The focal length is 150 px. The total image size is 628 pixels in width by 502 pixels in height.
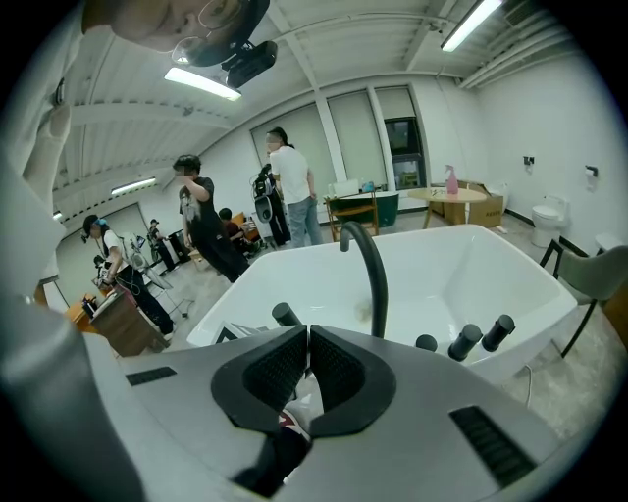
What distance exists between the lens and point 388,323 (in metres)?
0.77

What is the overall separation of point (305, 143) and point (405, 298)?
309.1 cm

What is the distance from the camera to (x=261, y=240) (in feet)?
10.50

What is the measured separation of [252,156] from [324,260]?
3.09 meters

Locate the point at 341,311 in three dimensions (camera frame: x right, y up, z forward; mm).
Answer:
(198, -378, 924)

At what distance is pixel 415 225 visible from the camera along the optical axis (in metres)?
2.08

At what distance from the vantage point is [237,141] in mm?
2599

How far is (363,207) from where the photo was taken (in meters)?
2.00

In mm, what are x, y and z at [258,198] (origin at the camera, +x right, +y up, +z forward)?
(-867, 899, 2277)

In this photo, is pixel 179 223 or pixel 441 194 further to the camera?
pixel 179 223

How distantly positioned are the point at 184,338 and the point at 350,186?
8.838 ft

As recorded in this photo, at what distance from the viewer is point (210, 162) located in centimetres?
289.2

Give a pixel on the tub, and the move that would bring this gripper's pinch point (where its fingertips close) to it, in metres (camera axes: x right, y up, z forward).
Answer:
[443, 264], offset (0.795, -0.012, 0.614)

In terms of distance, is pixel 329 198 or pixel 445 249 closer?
pixel 445 249

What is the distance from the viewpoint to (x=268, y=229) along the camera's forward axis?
298.1 centimetres

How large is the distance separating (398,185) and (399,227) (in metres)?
1.12

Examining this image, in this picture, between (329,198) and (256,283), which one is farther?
(329,198)

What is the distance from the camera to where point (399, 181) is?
257.8cm
